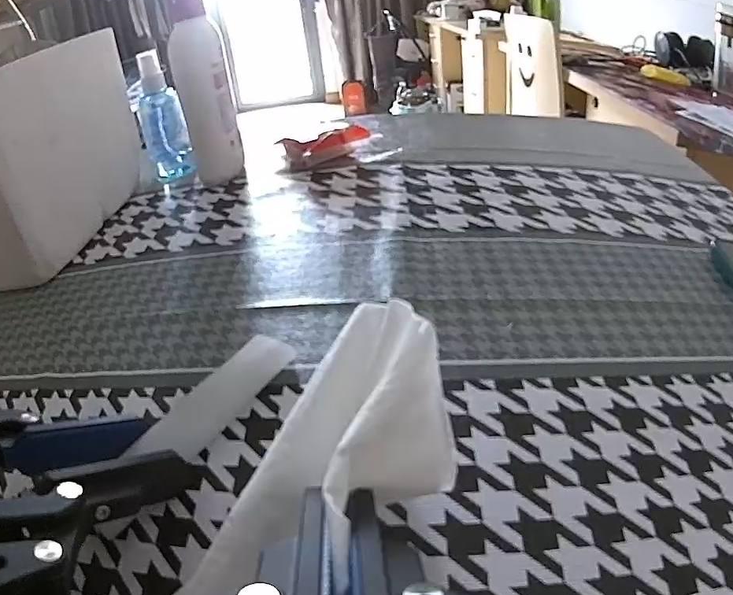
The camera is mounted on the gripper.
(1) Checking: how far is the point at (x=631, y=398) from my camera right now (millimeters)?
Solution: 175mm.
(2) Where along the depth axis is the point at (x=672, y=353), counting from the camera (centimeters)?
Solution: 19.4cm.
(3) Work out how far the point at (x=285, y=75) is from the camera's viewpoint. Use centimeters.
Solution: 362.7cm.
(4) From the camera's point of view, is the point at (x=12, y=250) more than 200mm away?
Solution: Yep.
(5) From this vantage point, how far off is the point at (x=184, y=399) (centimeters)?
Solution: 18.3cm.
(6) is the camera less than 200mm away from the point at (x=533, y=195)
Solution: Nope.
